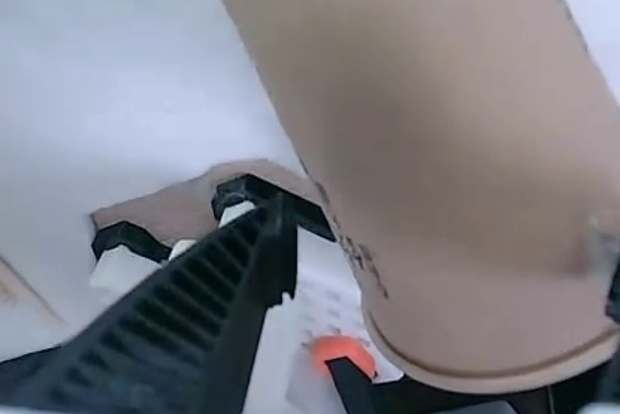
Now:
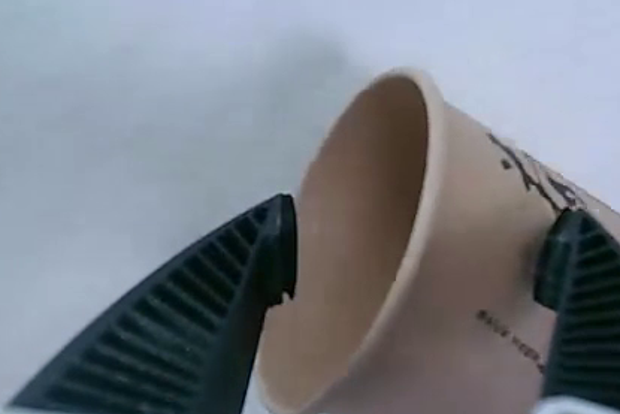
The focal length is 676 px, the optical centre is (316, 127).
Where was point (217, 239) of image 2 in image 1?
on the gripper
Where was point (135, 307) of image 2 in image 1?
on the gripper
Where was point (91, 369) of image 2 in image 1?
on the gripper
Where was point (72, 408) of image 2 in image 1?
on the gripper
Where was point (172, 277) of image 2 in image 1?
on the gripper
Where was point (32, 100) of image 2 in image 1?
out of view
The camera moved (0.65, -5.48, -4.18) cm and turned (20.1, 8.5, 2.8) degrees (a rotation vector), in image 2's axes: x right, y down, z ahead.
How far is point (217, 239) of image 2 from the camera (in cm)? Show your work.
Same point in image 1: it moves with the camera, so can't triangulate
Depth ≈ 11.6 cm
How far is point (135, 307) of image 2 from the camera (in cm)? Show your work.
Same point in image 1: it moves with the camera, so can't triangulate
Depth ≈ 10.0 cm
